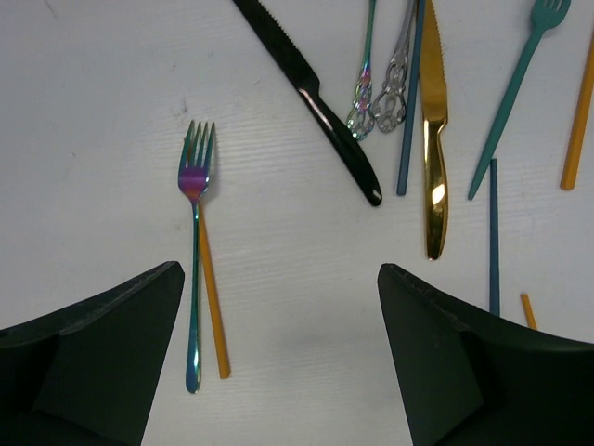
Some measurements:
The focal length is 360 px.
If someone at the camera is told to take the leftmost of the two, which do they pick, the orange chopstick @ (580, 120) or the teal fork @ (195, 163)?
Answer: the teal fork
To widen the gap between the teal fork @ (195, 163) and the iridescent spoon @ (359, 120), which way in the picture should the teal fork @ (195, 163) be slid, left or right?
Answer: left
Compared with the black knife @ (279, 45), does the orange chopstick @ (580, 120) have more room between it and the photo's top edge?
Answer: yes
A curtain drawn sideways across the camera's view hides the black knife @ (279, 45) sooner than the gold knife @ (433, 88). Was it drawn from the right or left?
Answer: left
